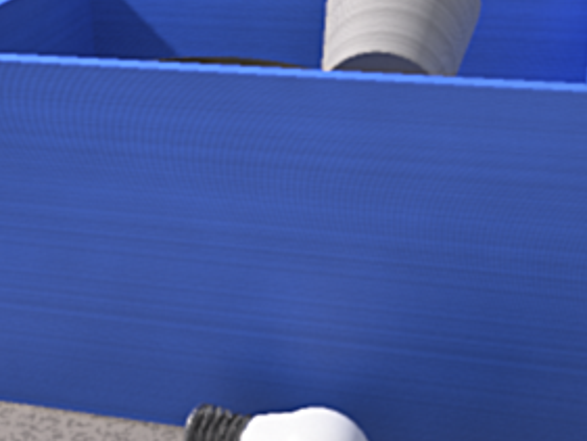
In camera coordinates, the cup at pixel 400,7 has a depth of 0.420 meters.
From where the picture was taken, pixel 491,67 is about 0.541 meters away.
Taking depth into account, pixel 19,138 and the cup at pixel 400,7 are 0.170 meters apart.
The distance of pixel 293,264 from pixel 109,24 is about 0.249 meters.
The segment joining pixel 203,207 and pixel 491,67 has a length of 0.220 meters.
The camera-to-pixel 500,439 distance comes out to 0.414 meters.
